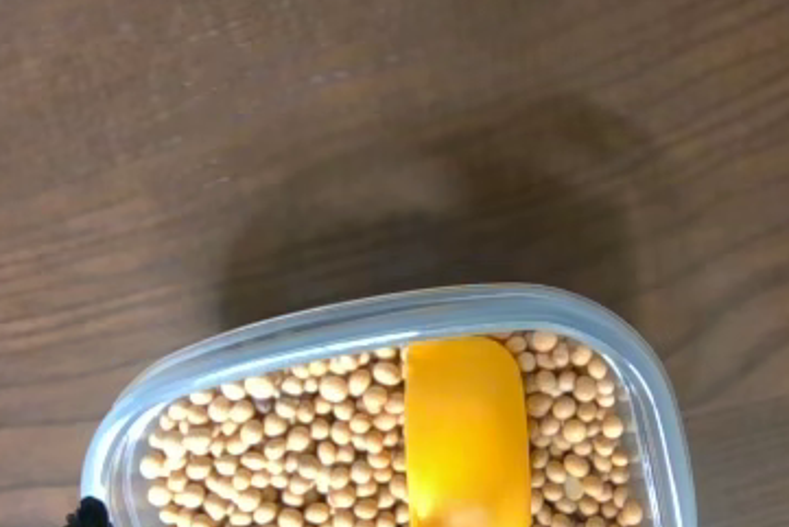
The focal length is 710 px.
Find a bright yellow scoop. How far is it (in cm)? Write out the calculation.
Position in the image: (464, 396)
Edge pixels: (412, 515), (530, 510)
Size in pixels = √((530 - 412)² + (515 - 510)²) = 118 px
Actual size ≈ 3.2 cm
Distance = focal length · actual size / size in pixels = 710 · 3.2 / 118 = 19.3 cm
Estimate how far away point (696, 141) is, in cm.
23.9
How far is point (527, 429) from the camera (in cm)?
19.7
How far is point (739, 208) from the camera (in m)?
0.24
